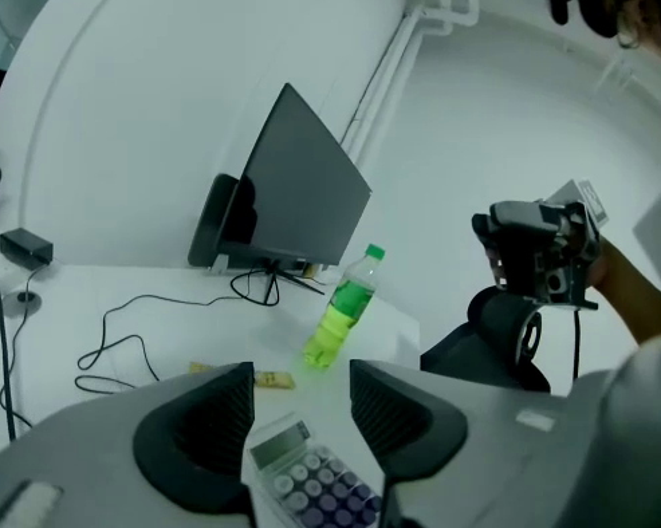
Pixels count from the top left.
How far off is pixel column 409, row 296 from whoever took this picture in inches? 45.6
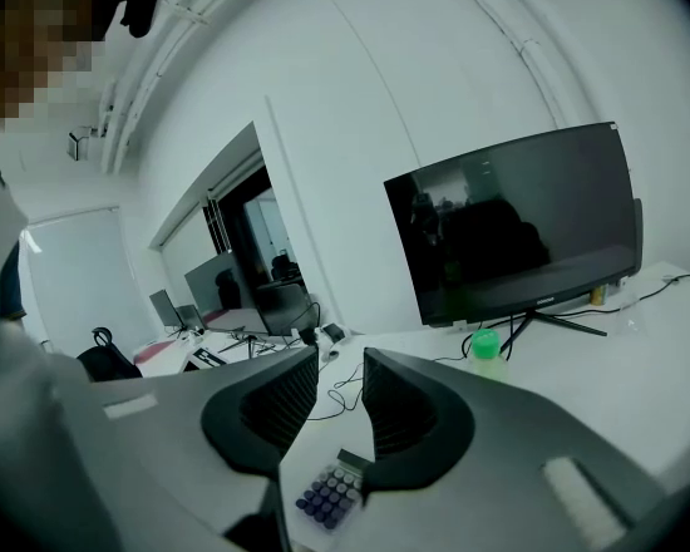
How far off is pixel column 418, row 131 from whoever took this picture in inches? 19.8
